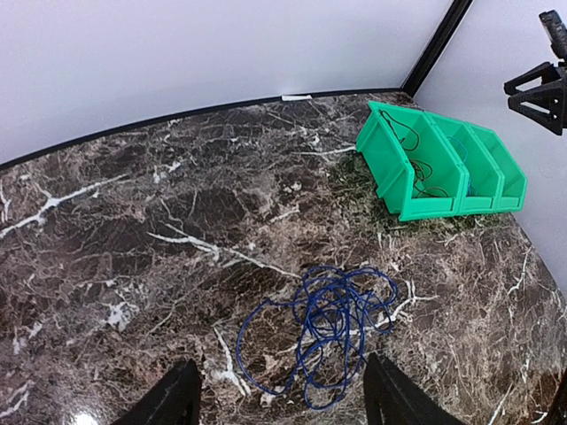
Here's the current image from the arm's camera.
Prompt: Would the gripper still be short of the green three-compartment bin at [438, 166] after advancing 30 centimetres in the direction it points? Yes or no?
Response: Yes

Prompt: does the gripper need to shift right to line up with the green plastic bin at [444, 201]
Yes or no?
Response: Yes

Prompt: left or right of the gripper, the green three-compartment bin at [438, 166]?
Response: Right, no doubt.

